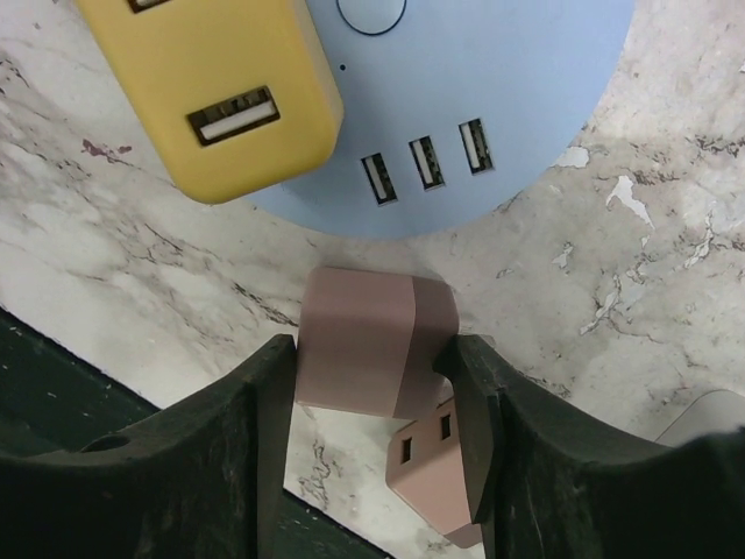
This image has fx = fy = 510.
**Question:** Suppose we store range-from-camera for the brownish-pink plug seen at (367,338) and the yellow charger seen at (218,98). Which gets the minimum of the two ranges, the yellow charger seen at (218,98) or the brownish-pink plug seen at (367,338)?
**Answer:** the yellow charger

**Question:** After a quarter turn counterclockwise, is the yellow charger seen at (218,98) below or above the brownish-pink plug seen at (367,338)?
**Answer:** below

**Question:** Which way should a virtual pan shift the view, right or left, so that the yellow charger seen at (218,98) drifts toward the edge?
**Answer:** right

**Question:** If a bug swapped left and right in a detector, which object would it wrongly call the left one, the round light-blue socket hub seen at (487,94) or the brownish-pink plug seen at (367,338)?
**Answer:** the round light-blue socket hub

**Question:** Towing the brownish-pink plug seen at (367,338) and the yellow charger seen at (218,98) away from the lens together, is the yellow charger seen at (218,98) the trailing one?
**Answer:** yes

